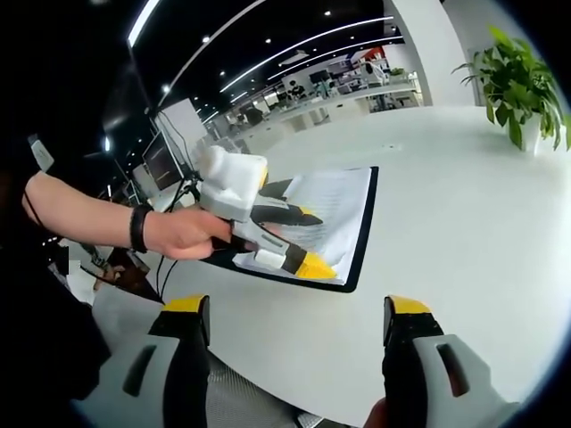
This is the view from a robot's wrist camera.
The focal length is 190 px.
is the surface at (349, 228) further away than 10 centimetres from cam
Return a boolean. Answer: True
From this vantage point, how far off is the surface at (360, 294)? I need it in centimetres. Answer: 20.3 centimetres
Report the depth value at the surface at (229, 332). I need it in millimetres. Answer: 229 millimetres
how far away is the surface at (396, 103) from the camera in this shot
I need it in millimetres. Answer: 3123 millimetres
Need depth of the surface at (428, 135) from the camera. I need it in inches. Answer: 17.0 inches
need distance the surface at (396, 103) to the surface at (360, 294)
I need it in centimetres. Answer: 449.6 centimetres
